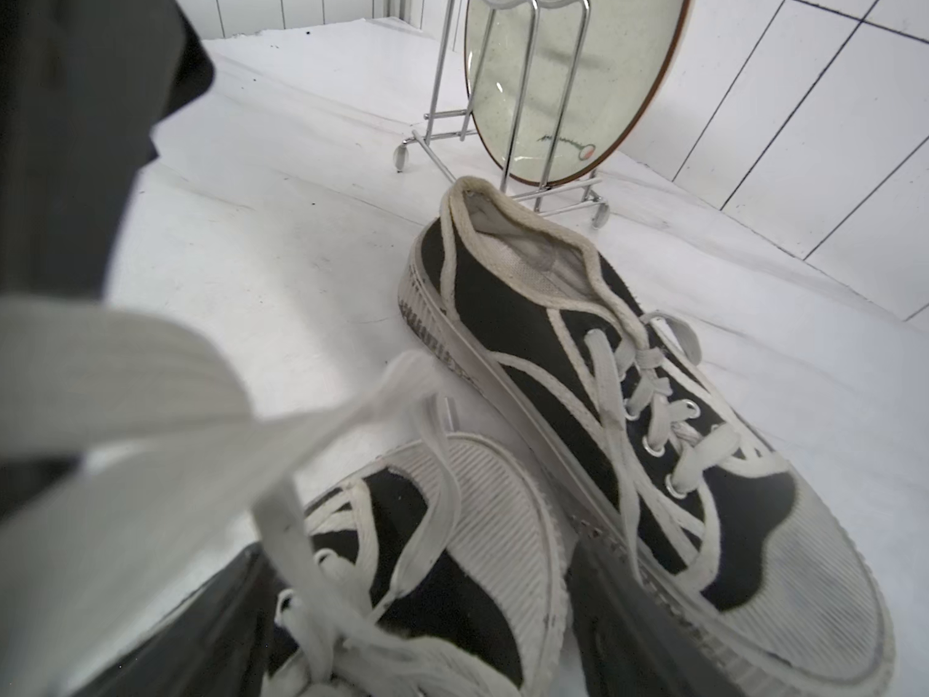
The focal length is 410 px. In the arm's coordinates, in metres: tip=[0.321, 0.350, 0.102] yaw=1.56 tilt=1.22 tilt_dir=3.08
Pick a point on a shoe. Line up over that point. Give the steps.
Shoe: pixel (668, 480)
Spot straight below the gripper: (408, 608)
Error right in the picture ≈ 0.097 m
Error up in the picture ≈ 0.040 m
Picture right, in the arm's axes = (cos(yaw), sin(yaw)) = (cos(1.56), sin(1.56)) = (0.011, 1.000)
Picture up, in the arm's axes = (-sin(yaw), cos(yaw)) = (-1.000, 0.011)
Move = error right × picture right + error up × picture up = 0.097 × (0.011, 1.000) + 0.040 × (-1.000, 0.011) = (-0.039, 0.097) m
Goal = tip + move = (0.321, 0.350) + (-0.039, 0.097) = (0.282, 0.447) m
Distance to move = √((-0.039)² + 0.097²) = 0.105 m
Lined up to begin with (within 0.02 m)? 0.105 ≥ 0.02, so no
